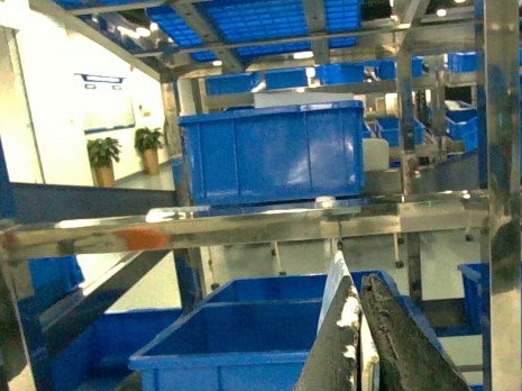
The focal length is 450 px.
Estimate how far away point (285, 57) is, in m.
1.20
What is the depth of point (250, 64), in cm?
121.7
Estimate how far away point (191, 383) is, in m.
0.69
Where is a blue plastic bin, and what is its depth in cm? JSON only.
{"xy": [283, 153], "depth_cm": 85.2}
